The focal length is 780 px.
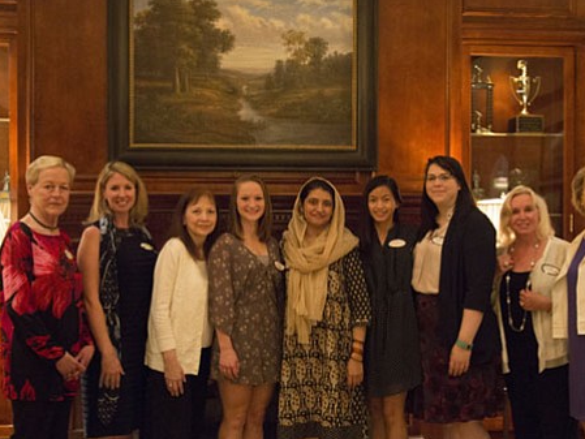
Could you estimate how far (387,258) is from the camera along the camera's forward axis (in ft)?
11.3

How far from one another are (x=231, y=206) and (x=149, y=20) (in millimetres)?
1341

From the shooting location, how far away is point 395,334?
3.41m

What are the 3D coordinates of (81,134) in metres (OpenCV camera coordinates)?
(-1.11, -0.45, 4.17)

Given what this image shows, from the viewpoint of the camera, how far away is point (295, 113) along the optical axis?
430 centimetres

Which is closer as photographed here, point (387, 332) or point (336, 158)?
point (387, 332)

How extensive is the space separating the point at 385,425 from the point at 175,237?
1.25 meters

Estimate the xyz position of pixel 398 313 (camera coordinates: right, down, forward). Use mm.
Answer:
(464, 412, 3409)

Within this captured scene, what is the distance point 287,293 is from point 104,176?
93cm

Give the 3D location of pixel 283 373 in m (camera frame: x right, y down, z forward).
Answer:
(-0.04, 0.67, 3.38)

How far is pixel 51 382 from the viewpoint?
2.98 meters

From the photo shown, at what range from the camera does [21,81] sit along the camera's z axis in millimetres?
4166

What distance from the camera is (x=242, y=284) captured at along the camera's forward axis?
336 cm

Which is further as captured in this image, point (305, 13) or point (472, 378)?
point (305, 13)

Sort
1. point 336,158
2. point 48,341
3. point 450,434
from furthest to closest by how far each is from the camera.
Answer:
point 336,158, point 450,434, point 48,341

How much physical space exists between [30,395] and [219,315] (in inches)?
31.7

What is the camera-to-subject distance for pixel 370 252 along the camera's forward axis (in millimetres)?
3468

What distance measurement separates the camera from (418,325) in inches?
136

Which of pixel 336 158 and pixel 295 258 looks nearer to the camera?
pixel 295 258

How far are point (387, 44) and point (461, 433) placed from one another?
6.92 ft

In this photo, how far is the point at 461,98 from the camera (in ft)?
15.7

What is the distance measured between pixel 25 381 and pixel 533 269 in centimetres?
213

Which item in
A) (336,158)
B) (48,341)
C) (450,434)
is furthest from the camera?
(336,158)
